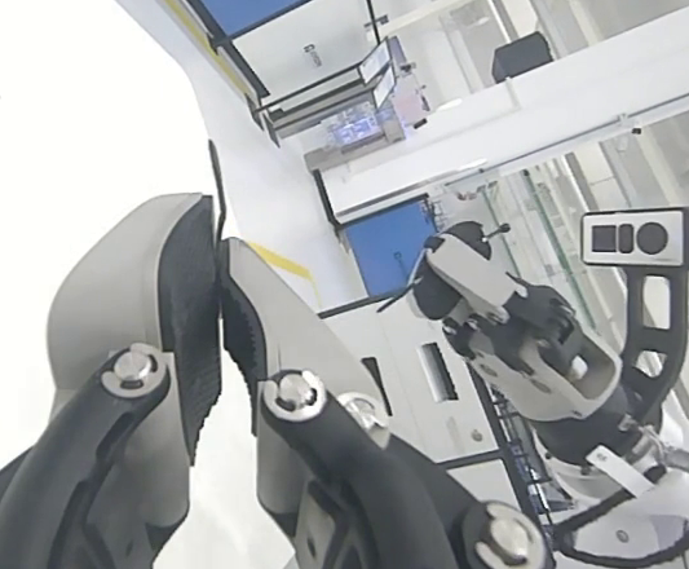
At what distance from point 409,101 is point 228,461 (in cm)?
322.8

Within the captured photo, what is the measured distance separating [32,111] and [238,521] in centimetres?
35.1

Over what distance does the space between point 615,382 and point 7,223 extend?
0.328 m

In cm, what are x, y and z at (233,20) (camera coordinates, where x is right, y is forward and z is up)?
(-48.3, 230.1, 114.5)

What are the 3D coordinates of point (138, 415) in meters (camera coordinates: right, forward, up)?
(-0.032, 0.085, -0.020)

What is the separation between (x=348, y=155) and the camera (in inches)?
142.09

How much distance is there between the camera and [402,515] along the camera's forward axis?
0.078m

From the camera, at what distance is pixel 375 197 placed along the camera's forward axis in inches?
136.94

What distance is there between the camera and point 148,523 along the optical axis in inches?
3.69

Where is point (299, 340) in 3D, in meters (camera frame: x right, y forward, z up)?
(-0.010, 0.106, -0.010)

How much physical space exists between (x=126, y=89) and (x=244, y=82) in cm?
250.1

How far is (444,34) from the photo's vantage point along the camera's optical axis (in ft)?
13.692

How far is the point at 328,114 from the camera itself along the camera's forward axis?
3.212m

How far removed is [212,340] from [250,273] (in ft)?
0.051

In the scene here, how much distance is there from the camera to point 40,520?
6.8 centimetres

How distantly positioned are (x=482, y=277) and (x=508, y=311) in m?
0.020

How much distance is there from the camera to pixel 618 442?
34.7 centimetres

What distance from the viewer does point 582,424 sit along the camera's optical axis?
13.50 inches
